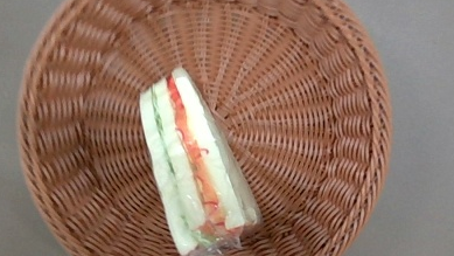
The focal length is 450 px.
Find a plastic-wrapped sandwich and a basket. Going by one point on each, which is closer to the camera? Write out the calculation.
Plastic-wrapped sandwich: pixel (204, 189), depth: about 30.3 cm
Basket: pixel (283, 61), depth: about 38.8 cm
Comparison: 30.3 < 38.8
Answer: plastic-wrapped sandwich
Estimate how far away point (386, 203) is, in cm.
41.9
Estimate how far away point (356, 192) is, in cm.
36.6
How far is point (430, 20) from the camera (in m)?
0.401
